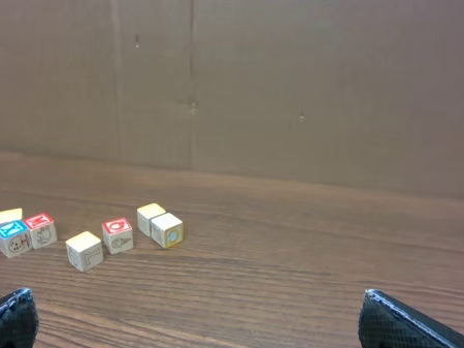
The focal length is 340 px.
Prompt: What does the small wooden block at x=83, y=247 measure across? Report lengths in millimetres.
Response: 39 mm

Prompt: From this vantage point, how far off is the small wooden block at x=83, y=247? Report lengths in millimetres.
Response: 378 mm

